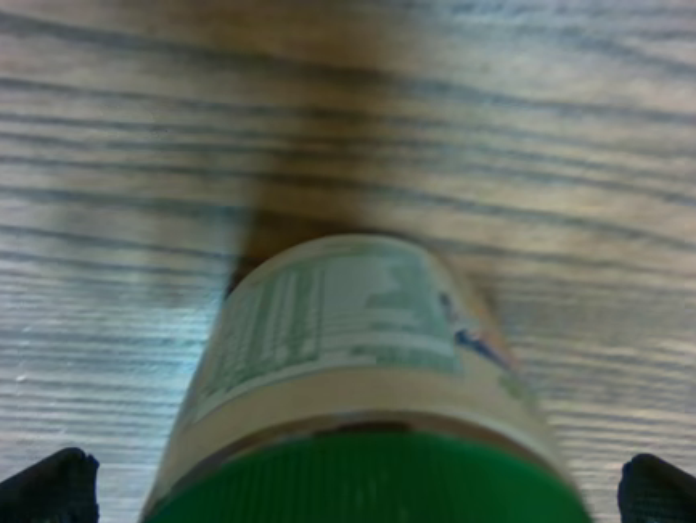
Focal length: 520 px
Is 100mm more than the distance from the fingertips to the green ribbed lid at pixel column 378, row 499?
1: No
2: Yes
2
